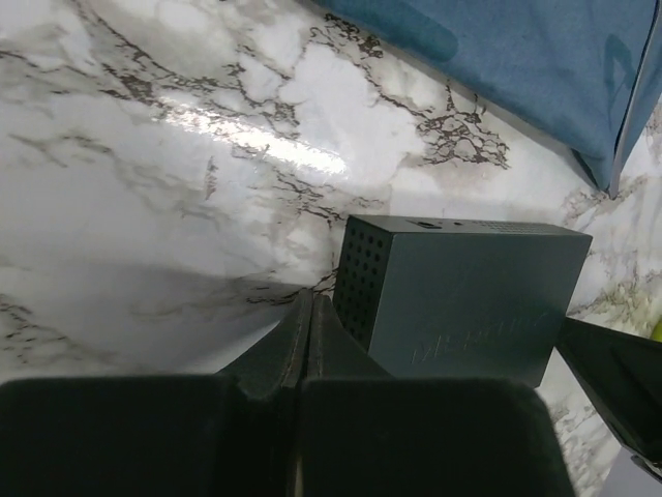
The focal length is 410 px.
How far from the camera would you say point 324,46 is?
0.12 m

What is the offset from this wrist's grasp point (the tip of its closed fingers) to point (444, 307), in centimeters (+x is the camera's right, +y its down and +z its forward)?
(5.1, 0.3, 1.3)

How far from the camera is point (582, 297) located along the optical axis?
314 millimetres

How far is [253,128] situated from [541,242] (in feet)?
0.48

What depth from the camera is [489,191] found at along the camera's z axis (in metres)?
0.20

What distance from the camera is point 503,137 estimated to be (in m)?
0.19

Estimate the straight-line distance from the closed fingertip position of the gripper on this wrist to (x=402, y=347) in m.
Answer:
0.04

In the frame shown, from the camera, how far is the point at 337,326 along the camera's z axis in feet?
0.36

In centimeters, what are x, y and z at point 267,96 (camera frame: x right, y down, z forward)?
(-2.0, -4.6, 11.9)

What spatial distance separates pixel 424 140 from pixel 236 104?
0.261 feet

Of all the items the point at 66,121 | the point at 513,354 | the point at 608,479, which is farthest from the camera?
the point at 608,479

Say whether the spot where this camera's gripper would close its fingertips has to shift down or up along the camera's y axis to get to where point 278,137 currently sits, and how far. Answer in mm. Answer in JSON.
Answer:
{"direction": "up", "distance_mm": 55}

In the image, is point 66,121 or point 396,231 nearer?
point 66,121

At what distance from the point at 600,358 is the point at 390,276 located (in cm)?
17.7

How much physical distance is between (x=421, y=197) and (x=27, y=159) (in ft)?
0.44

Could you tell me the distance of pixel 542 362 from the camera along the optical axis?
239mm

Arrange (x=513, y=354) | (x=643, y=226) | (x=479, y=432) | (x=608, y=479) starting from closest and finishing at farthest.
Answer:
(x=479, y=432), (x=513, y=354), (x=643, y=226), (x=608, y=479)

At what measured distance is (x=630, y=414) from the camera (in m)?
0.22

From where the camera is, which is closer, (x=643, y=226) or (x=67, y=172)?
(x=67, y=172)

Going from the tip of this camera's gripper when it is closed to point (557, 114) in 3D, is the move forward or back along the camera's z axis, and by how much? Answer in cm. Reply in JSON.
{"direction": "forward", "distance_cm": 2.6}

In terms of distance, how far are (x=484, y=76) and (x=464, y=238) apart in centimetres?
6.0

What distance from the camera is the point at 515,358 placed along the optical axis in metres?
0.22

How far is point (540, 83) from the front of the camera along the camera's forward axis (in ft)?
0.54

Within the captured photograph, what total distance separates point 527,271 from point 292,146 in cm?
13.2

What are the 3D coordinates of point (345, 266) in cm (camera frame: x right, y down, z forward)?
(0.5, 0.5, 15.3)

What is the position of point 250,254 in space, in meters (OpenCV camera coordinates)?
(-0.027, 0.000, 0.133)

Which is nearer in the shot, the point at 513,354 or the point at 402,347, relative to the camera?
the point at 402,347
